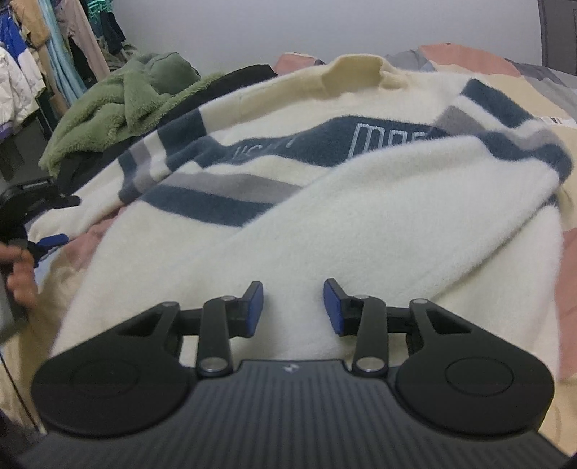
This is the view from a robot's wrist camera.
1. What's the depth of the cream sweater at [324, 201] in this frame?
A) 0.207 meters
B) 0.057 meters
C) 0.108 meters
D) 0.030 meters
A
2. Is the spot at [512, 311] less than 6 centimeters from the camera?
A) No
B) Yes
A
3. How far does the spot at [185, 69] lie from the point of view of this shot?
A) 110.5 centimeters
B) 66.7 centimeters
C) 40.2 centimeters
B
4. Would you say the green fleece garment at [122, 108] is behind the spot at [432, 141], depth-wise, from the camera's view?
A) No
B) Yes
B
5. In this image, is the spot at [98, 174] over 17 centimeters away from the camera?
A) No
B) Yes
B
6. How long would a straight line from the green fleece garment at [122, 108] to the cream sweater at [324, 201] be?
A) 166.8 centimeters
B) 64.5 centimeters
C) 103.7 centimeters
B
